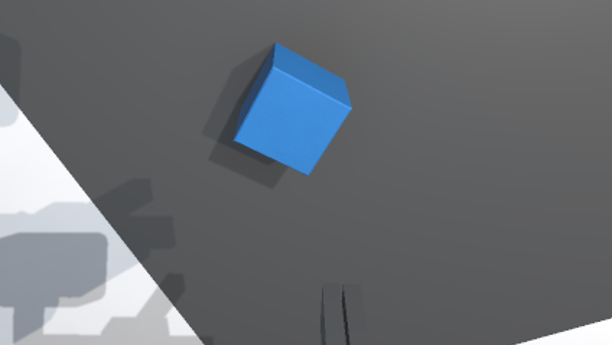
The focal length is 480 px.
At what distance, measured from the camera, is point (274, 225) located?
28.2 centimetres

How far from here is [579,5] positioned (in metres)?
0.225

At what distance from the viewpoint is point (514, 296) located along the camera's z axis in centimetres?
31.4

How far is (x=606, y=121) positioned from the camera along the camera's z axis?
25.4 cm

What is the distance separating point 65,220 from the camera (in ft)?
0.912

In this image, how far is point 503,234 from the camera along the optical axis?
28.9 cm

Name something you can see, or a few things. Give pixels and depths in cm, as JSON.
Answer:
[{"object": "block", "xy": [292, 110], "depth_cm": 20.6}]

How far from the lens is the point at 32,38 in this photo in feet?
0.743

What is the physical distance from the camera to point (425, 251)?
11.57 inches
